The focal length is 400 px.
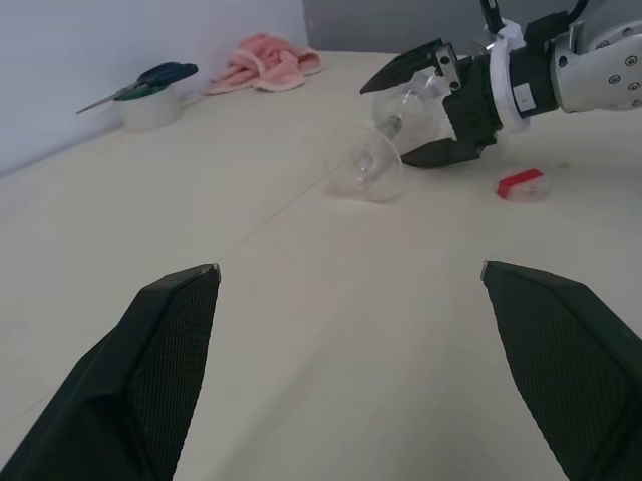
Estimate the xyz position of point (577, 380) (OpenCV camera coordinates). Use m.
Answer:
(0.043, 0.024, 0.068)

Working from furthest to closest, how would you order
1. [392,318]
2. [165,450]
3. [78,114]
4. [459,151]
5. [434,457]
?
[78,114]
[459,151]
[392,318]
[434,457]
[165,450]

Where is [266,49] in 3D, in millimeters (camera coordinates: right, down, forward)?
(-99, -343, 710)

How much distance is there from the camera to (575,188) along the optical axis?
1.012 feet

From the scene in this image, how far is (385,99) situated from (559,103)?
0.457 ft

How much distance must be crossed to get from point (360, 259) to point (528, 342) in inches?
8.01

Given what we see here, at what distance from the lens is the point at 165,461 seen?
0.222ft

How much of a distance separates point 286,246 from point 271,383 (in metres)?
0.12

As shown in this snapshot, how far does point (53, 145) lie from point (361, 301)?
1.860ft

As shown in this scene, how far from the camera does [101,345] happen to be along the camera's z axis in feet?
0.21

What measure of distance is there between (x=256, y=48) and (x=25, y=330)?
599 mm

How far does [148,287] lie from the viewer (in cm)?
8.0

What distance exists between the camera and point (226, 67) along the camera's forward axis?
0.74 meters

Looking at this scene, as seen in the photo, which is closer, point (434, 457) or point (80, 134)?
point (434, 457)

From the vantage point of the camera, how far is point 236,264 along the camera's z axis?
11.94 inches

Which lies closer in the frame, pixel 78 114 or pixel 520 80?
pixel 520 80

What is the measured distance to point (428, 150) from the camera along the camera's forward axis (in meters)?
0.35

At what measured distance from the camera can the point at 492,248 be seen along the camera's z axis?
0.895 ft

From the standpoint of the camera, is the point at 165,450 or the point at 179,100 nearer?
the point at 165,450

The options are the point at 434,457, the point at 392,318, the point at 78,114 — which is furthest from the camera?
the point at 78,114

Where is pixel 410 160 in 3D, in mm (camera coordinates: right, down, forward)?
(81, -75, 369)

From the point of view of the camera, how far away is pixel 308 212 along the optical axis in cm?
34.5

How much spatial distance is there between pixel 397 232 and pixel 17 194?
17.88 inches
